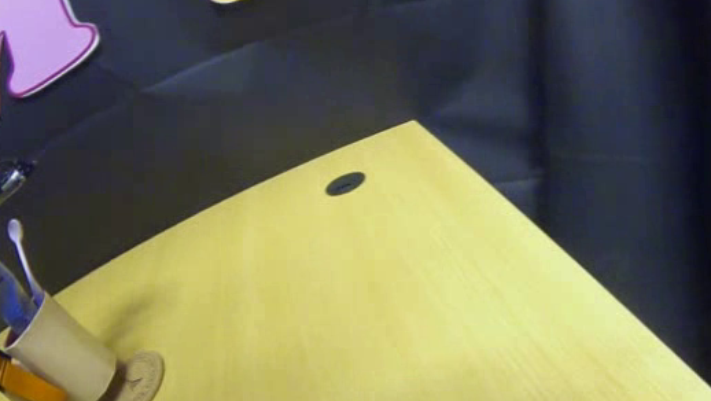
How much distance lies between the spot at (540, 372) and the spot at (570, 328), point to point?
(A) 2.4 inches
(B) 1.6 inches
(C) 3.6 inches
(D) 5.3 inches
Answer: (B) 1.6 inches
whether the spot at (570, 328) is farther from the viewer than the spot at (493, 50)
(A) No
(B) Yes
Answer: (A) No
Say the depth of the spot at (184, 345).
(A) 29.0 inches
(B) 15.4 inches
(C) 8.1 inches
Answer: (B) 15.4 inches
Depth to the spot at (540, 372), please.
(A) 8.7 inches
(B) 32.7 inches
(C) 16.9 inches
Answer: (A) 8.7 inches
Depth to the spot at (374, 300), please.
(A) 9.5 inches
(B) 13.5 inches
Answer: (B) 13.5 inches
